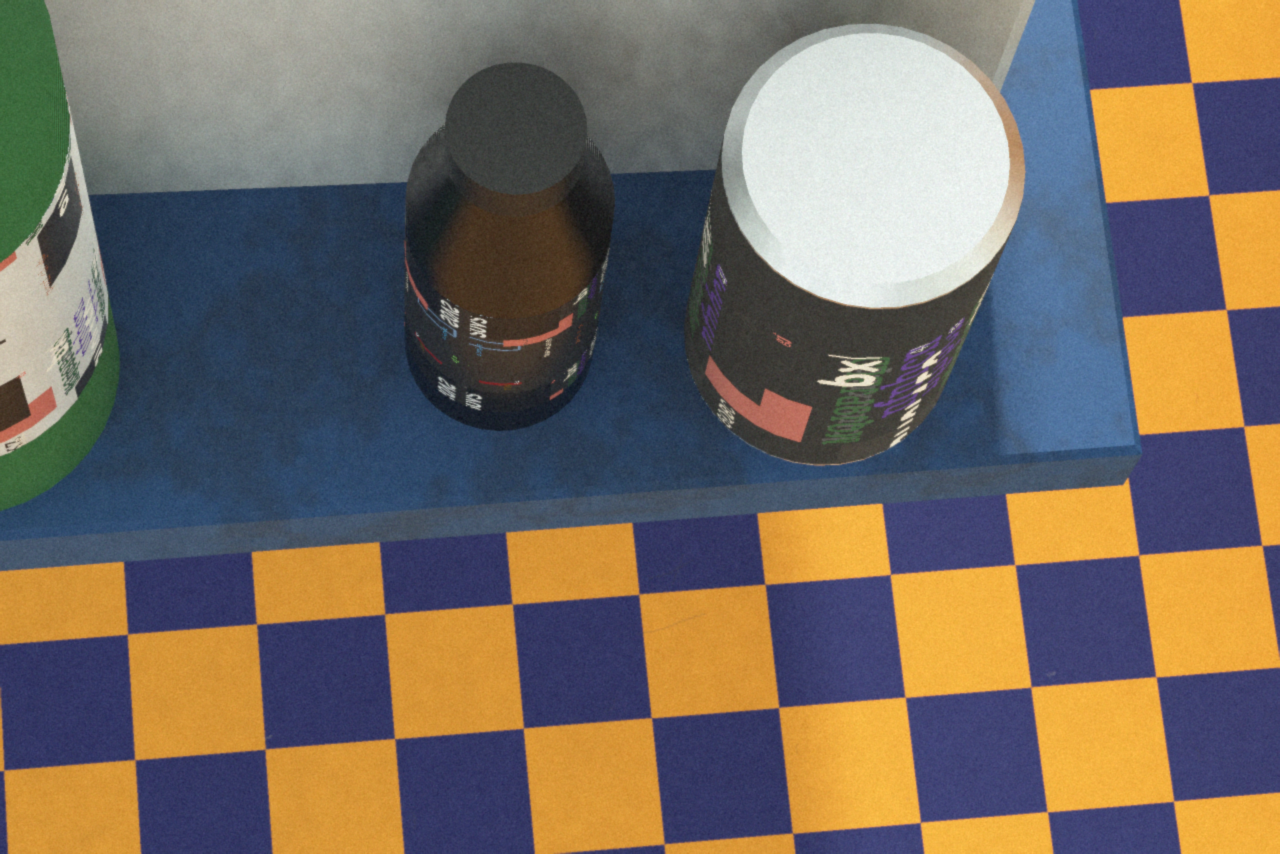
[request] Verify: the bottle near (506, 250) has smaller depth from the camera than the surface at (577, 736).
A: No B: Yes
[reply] B
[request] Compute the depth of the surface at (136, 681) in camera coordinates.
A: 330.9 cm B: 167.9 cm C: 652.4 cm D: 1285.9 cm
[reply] B
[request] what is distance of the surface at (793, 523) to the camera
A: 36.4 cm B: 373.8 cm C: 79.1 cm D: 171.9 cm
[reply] D
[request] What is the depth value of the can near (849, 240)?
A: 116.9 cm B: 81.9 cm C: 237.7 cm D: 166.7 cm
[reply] B
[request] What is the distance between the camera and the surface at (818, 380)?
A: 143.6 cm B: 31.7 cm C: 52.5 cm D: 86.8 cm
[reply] D
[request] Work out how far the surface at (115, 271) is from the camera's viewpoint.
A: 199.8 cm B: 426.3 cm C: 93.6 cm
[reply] C
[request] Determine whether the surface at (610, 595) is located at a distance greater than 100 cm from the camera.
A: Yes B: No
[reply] A
